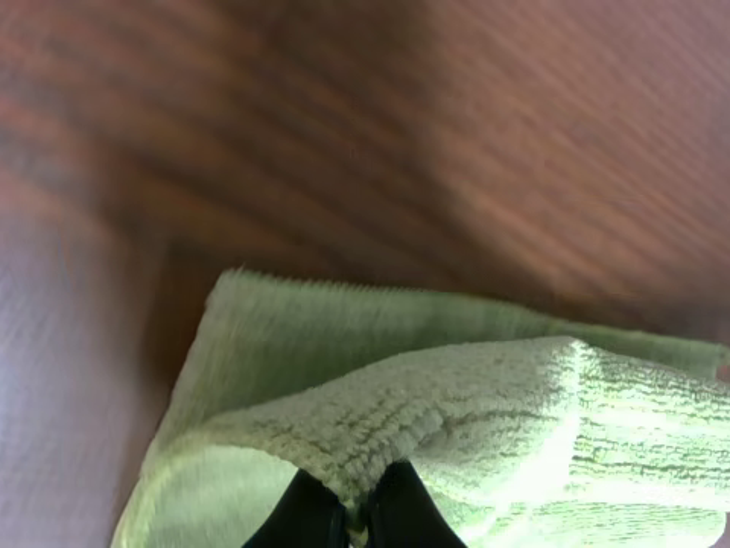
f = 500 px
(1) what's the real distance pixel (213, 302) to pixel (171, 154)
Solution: 4.4cm
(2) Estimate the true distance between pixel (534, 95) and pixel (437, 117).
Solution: 4.9cm
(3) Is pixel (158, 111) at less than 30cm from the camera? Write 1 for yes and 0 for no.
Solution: 1
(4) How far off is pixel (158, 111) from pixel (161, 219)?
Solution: 2.9cm
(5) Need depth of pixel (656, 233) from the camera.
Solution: 24.9cm
